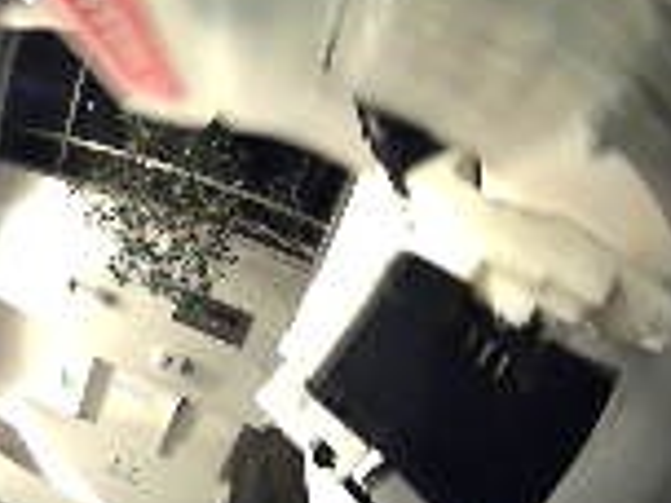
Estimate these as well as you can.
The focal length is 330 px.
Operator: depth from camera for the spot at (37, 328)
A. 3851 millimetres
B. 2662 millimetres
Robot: B
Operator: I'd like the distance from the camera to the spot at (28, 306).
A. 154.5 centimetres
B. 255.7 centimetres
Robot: B
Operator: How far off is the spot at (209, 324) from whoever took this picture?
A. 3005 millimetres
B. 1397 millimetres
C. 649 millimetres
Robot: A
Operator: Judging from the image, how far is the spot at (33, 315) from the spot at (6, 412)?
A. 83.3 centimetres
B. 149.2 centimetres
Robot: B
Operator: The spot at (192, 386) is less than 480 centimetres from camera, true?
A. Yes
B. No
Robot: A
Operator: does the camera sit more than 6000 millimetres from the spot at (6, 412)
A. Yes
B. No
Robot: B
